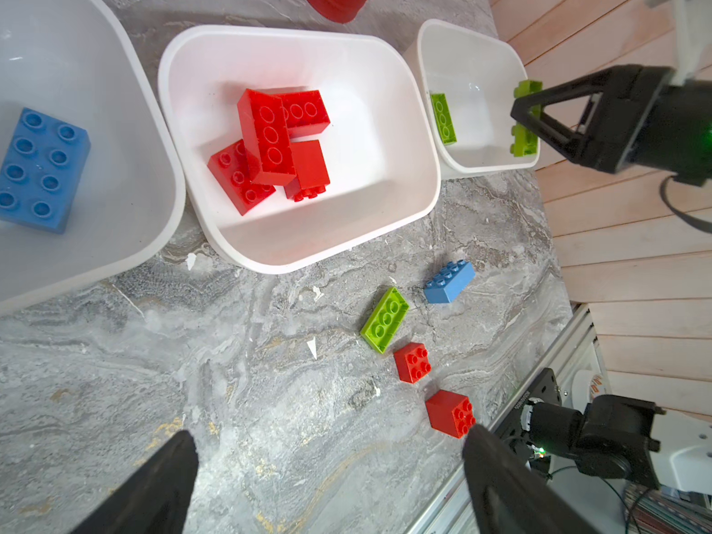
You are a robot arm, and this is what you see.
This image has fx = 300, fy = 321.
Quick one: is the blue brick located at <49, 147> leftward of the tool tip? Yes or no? Yes
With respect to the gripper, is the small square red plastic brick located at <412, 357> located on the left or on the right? right
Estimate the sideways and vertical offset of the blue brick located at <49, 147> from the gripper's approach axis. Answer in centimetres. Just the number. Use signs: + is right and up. (-17.1, 6.6)
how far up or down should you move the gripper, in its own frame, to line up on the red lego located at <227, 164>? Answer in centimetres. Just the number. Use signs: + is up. 4.8
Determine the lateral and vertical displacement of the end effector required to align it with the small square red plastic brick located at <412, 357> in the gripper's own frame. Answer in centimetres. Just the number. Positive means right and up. (8.8, -13.9)
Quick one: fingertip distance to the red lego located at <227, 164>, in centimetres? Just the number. 20.7
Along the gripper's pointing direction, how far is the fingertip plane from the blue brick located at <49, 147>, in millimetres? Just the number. 135
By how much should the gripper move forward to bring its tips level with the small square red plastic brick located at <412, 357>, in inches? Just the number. 7.4
